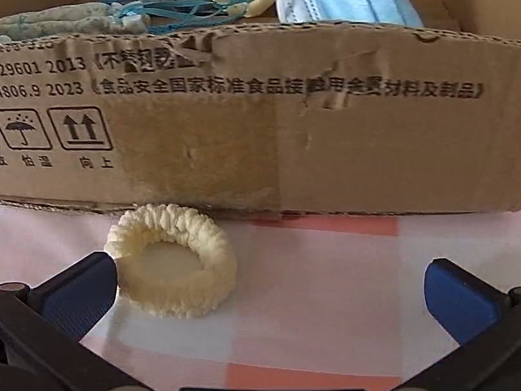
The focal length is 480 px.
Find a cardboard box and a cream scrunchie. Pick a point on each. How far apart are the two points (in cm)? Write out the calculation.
Cardboard box: at (224, 132), depth ~ 15.1 cm
Cream scrunchie: at (173, 263), depth ~ 15.5 cm
Gap in the image plane ~ 4.7 cm
Depth gap = 15.5 - 15.1 = 0.4 cm
Distance = sqrt(gap in the image plane**2 + depth gap**2) = sqrt(4.7**2 + 0.4**2) = 4.7 cm
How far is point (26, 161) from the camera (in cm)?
16.7
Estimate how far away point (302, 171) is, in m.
0.162
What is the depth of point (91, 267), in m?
0.115
